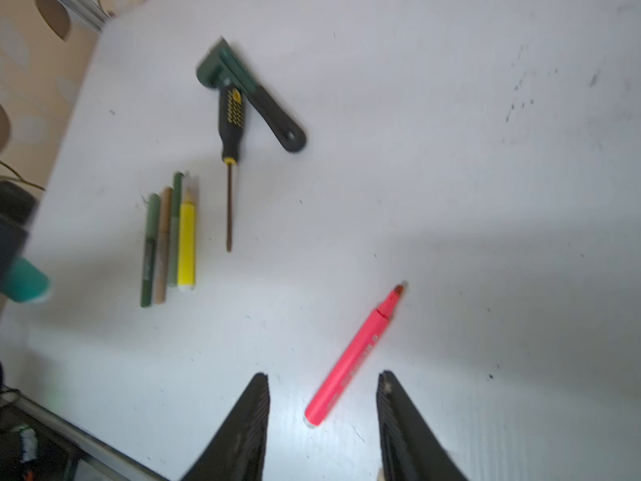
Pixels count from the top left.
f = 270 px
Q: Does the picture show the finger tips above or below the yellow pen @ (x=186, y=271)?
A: below
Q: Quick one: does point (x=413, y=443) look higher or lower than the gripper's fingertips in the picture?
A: lower
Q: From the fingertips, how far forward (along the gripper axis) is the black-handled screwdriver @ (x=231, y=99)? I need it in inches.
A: approximately 11.3 inches
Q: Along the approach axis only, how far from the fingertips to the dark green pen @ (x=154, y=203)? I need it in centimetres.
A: approximately 27.3 centimetres
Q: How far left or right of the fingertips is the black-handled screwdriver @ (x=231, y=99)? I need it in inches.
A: left 4.1 inches
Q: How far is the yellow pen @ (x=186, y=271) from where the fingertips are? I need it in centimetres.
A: approximately 25.0 centimetres
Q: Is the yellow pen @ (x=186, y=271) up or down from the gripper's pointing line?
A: down
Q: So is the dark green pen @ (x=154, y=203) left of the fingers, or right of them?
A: left
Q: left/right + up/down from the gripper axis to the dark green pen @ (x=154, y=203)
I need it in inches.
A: left 8.6 inches / down 1.5 inches
